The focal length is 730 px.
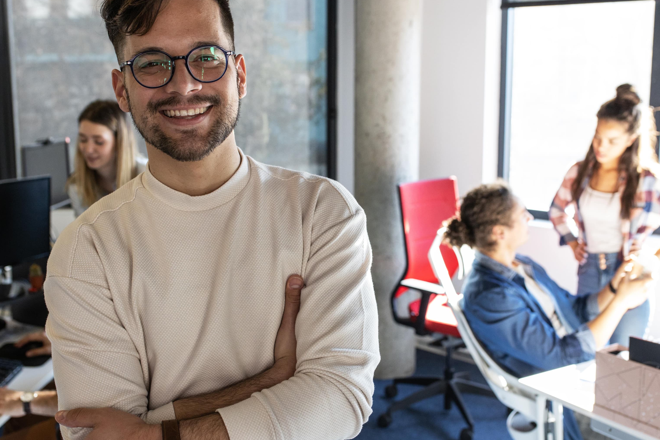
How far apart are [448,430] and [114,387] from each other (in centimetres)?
275

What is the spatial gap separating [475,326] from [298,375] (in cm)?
132

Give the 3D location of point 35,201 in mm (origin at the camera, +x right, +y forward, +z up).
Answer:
(-1223, 3027, 75)

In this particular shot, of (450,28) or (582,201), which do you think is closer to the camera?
(582,201)

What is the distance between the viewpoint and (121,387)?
1202mm

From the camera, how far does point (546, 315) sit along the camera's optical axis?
2.44 meters

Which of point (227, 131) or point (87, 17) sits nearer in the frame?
point (227, 131)

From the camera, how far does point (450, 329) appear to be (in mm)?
3537

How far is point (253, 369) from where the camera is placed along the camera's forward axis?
1.27m

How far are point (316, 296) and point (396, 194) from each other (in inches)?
114

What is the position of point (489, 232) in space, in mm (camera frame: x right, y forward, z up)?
(548, 2481, -43)

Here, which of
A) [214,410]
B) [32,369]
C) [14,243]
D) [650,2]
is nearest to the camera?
[214,410]

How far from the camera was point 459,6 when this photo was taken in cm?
433

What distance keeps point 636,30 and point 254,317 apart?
3.37 meters

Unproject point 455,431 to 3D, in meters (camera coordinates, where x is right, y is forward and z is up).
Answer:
(0.63, 3.64, -1.06)

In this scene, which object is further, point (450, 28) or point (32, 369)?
point (450, 28)

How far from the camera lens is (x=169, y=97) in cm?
125

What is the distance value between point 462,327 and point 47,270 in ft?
5.14

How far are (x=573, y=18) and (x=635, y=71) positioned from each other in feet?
1.55

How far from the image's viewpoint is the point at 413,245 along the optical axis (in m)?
3.89

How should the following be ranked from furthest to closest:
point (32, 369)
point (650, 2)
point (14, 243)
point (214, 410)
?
point (650, 2) > point (14, 243) > point (32, 369) > point (214, 410)

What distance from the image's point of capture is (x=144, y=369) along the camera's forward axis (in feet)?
4.11

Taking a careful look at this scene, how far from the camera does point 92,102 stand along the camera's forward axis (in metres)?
3.13
